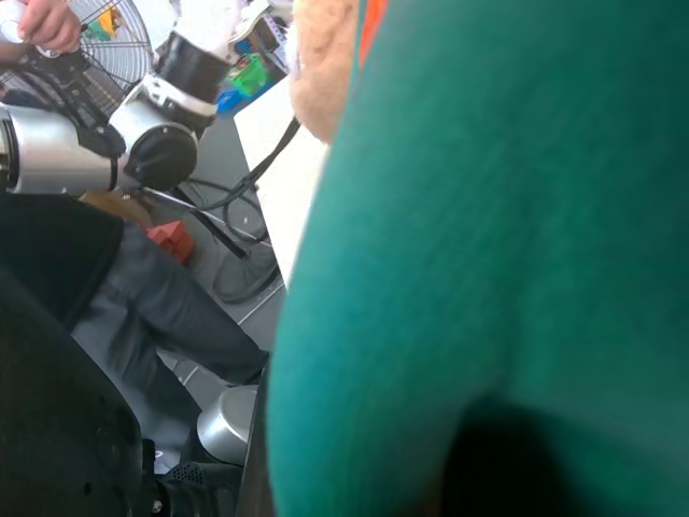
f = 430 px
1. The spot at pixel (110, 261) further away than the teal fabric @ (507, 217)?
yes
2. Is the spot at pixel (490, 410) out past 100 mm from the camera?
no
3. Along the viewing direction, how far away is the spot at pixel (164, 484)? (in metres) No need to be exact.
Maybe 0.32 m.
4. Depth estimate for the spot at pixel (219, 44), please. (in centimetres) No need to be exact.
It's 35 cm away.
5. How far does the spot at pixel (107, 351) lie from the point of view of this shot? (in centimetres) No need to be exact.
About 74 cm.
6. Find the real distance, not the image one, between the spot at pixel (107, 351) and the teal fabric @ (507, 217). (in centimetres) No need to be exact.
83 cm or so.
